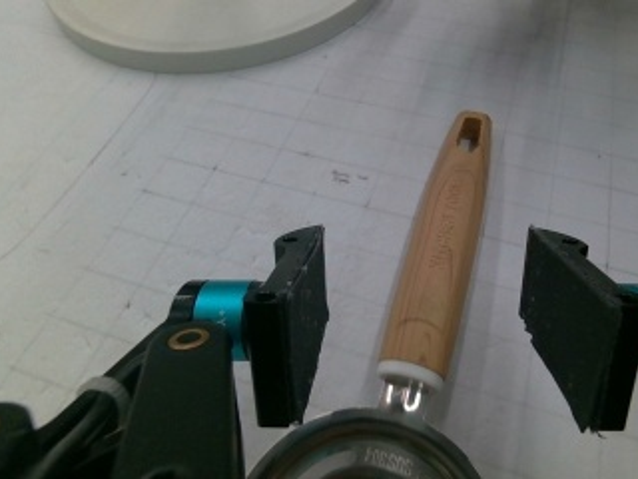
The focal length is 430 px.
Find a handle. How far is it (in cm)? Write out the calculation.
Location: (441, 260)
Endpoints: (408, 238), (474, 254)
Size in the image = sqrt((474 - 408)^2 + (254 - 238)^2) = 68 px
True size ≈ 2.4 cm
Distance = focal length * true size / size in the image = 430 * 2.4 / 68 = 15.2 cm
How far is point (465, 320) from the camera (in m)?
0.154
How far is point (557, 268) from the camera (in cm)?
8.9
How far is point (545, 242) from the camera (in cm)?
9.4
